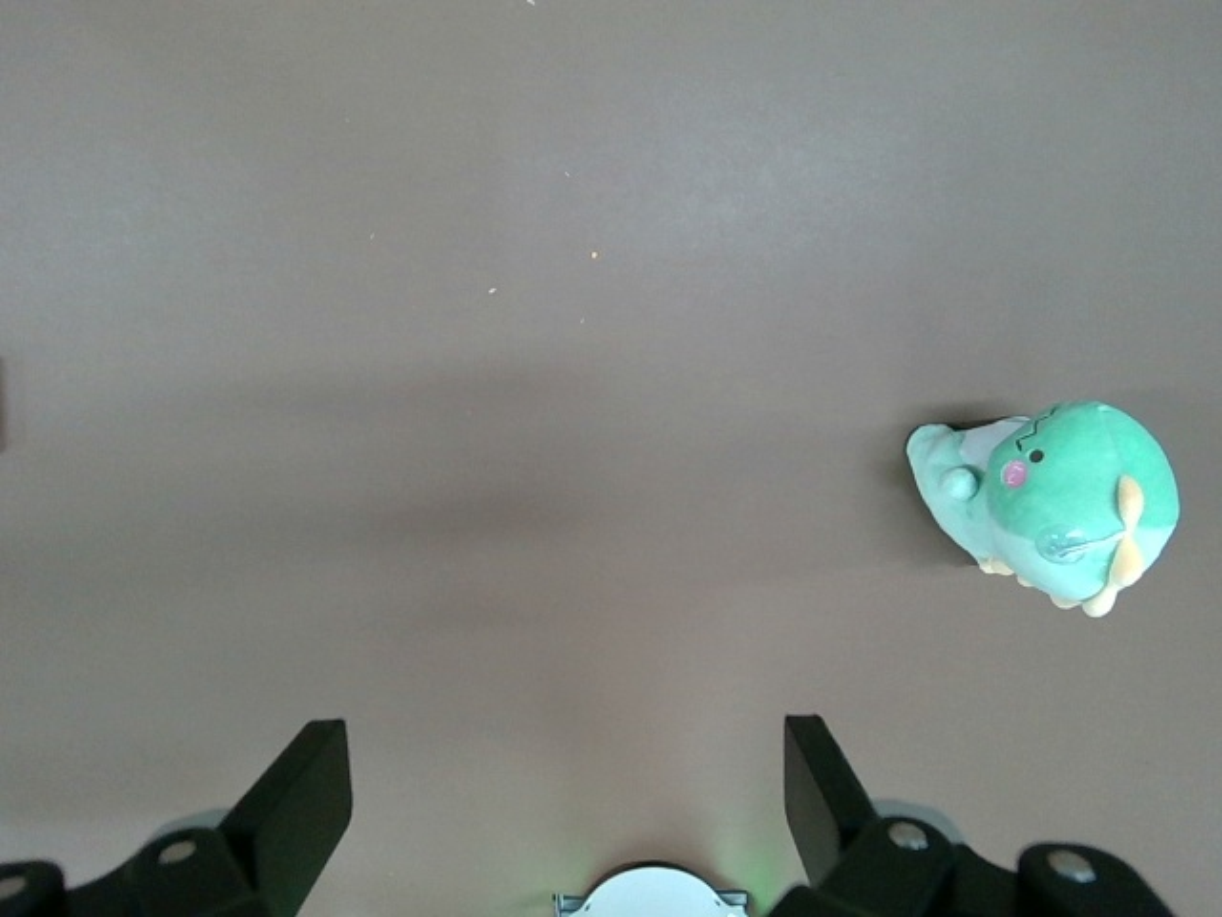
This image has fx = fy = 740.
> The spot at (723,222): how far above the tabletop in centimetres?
0.0cm.
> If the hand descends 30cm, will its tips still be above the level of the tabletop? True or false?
True.
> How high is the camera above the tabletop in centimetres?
58.1cm.
